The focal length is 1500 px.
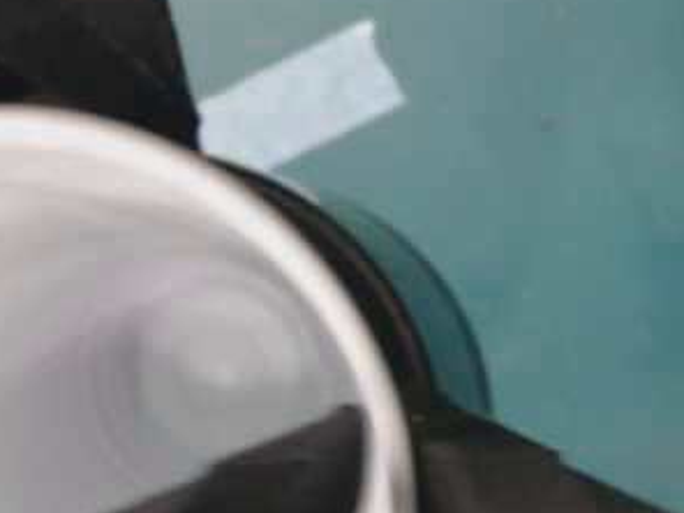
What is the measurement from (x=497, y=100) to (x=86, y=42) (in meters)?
0.13

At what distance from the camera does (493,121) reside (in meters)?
0.28

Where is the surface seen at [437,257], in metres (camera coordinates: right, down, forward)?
(0.018, 0.000, 0.280)

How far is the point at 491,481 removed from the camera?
121mm

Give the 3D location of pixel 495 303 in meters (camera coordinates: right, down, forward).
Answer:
(0.028, 0.009, 0.278)

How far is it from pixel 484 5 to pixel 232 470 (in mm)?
166

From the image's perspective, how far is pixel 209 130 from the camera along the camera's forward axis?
29.1cm

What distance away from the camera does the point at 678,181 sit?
0.27 metres

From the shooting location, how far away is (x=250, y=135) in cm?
28.9

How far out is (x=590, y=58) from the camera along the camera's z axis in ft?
0.91

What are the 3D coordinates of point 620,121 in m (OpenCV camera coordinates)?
(0.051, -0.024, 0.275)

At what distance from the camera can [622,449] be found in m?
0.27

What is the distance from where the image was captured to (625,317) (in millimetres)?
273

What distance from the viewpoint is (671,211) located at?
0.893ft
